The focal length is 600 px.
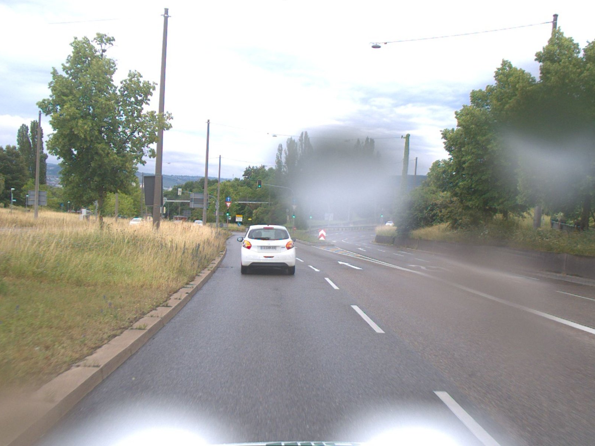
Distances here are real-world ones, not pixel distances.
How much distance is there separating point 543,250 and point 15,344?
1028 inches

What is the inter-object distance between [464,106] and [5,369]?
35.5 m

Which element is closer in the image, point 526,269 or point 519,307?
point 519,307

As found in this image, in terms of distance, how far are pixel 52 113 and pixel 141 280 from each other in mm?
14056

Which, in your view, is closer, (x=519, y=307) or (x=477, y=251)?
(x=519, y=307)

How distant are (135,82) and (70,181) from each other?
15.8 ft

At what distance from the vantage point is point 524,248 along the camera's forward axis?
3021 centimetres

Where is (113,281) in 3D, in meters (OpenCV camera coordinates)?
(-3.69, 1.13, 11.96)

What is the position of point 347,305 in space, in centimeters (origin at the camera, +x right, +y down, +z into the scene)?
(97, 152, 1162)

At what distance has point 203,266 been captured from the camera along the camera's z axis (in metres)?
18.1

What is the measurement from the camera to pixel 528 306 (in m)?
12.8

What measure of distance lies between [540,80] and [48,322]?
2481 cm

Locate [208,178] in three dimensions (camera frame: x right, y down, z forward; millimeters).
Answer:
(-9710, -4643, 64887)

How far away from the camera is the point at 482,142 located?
34598mm

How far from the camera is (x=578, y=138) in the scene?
25318 millimetres

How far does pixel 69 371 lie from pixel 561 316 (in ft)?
29.4

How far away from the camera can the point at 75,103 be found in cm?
2314

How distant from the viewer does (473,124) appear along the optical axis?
35.0 m

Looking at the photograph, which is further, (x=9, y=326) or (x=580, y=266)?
(x=580, y=266)

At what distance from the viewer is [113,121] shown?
23916 mm

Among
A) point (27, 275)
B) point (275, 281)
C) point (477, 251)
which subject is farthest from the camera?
point (477, 251)

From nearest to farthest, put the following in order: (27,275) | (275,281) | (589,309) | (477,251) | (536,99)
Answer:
(27,275) → (589,309) → (275,281) → (536,99) → (477,251)

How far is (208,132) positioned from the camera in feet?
212
